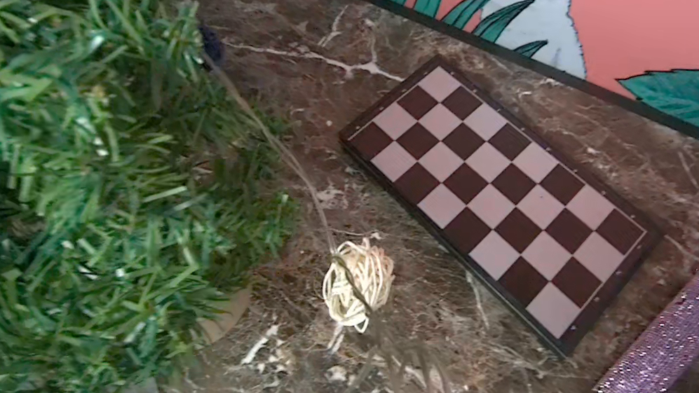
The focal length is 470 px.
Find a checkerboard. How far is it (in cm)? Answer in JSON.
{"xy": [535, 225], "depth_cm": 41.9}
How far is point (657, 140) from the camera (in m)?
0.50
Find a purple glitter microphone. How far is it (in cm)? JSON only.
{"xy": [638, 380], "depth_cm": 35.8}
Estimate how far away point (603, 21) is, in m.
0.50
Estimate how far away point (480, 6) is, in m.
0.56
